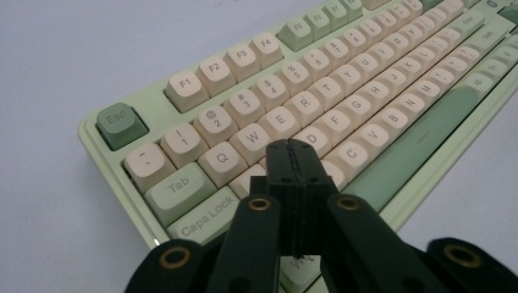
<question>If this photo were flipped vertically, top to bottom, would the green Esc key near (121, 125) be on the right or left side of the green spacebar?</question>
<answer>Left</answer>
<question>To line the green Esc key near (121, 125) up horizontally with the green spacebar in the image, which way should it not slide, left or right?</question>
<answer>Left</answer>
